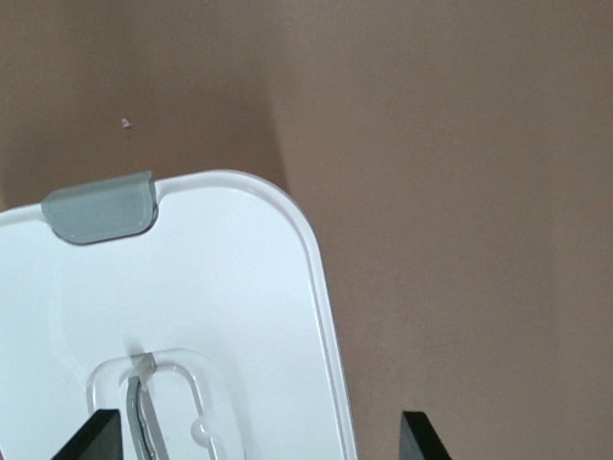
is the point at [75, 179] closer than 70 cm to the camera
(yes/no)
yes
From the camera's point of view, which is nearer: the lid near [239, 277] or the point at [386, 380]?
the lid near [239, 277]
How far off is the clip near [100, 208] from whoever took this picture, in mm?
263 mm
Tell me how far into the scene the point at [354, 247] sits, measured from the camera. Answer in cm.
43.1 cm
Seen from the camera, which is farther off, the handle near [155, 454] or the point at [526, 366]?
the point at [526, 366]
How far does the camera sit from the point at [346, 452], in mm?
305 mm
